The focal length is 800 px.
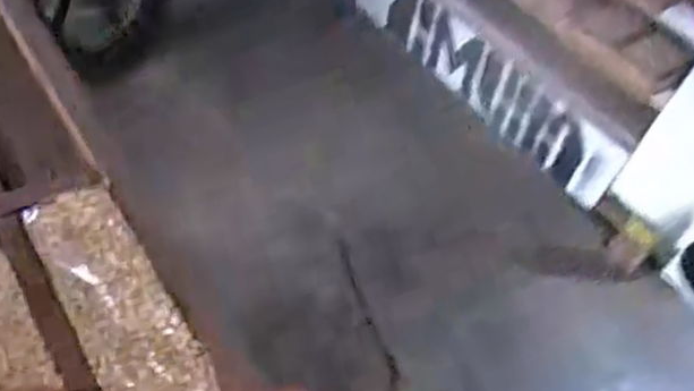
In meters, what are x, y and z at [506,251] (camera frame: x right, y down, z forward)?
(0.372, 0.131, 1.928)

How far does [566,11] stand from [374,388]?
2.764ft

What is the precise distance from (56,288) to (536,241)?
146.8cm

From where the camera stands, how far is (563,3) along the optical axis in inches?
65.73

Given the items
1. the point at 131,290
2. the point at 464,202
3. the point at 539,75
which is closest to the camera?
the point at 131,290

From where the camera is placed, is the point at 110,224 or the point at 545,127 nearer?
the point at 110,224

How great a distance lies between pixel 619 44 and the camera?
1591 mm

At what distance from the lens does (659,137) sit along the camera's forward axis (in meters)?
1.596

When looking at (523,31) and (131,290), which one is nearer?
(131,290)

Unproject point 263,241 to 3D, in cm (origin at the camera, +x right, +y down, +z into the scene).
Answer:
(-18.9, 10.5, 179.5)

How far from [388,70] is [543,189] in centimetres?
49.1

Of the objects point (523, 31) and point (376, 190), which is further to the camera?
point (376, 190)

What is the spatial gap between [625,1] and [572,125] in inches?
10.64

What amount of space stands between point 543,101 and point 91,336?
1.392m

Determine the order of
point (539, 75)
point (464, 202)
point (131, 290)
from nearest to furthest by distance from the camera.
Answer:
point (131, 290)
point (539, 75)
point (464, 202)

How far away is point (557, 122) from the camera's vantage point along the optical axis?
1768 millimetres

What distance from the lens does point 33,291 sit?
1.891 feet

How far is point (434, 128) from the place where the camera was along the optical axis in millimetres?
2007

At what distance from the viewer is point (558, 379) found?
1.841 m

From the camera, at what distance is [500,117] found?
1883 mm

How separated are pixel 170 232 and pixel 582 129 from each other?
915 millimetres

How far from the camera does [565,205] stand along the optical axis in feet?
6.026

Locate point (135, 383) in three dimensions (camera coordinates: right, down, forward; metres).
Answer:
(-0.149, 0.133, 0.551)
